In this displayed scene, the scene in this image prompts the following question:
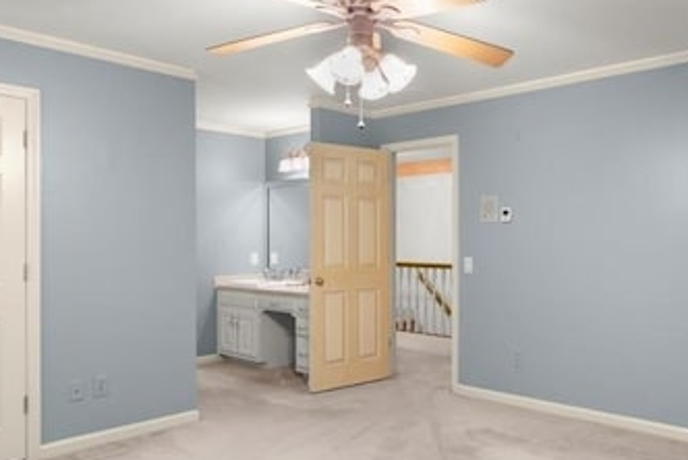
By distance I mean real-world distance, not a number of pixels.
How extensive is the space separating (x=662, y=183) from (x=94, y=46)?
370 cm

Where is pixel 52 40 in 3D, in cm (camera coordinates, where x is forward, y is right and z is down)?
(420, -166, -112)

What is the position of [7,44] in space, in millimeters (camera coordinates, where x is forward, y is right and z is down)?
(4094, -1855, -1055)

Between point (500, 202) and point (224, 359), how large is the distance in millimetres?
3496

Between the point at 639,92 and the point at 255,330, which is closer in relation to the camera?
the point at 639,92

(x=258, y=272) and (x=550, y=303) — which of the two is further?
(x=258, y=272)

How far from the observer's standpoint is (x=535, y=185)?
4667 mm

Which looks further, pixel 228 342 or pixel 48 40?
pixel 228 342

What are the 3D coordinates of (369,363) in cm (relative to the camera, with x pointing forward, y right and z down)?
(573, 26, 119)

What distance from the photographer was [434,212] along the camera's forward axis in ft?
31.6

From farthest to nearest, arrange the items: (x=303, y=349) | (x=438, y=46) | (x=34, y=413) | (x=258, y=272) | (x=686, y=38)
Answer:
1. (x=258, y=272)
2. (x=303, y=349)
3. (x=34, y=413)
4. (x=686, y=38)
5. (x=438, y=46)

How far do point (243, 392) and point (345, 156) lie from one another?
7.04 feet

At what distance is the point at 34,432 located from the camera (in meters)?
4.13

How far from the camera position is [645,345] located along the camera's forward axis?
395 centimetres

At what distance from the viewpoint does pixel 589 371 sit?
169 inches

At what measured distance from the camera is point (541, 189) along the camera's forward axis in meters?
4.62

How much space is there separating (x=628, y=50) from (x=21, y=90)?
3633mm

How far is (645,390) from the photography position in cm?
395

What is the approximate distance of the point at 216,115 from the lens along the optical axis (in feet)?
21.3

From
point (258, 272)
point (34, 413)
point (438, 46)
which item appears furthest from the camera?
point (258, 272)

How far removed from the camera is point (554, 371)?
14.8 feet

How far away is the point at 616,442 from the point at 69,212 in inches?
145

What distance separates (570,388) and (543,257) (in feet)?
3.21
